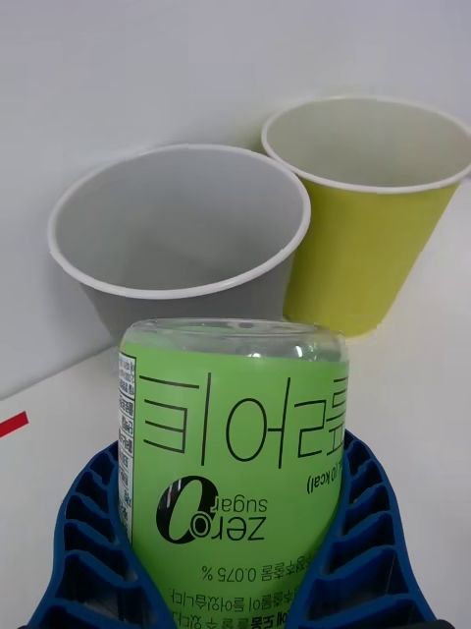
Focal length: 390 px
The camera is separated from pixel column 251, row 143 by 43.0 centimeters.
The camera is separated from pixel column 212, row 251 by 44.7 centimeters.
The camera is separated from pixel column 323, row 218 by 35.7 centimeters.
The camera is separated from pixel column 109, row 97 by 32.2 centimeters.
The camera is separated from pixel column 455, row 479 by 37.8 centimeters.
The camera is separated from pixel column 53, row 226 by 29.9 centimeters.
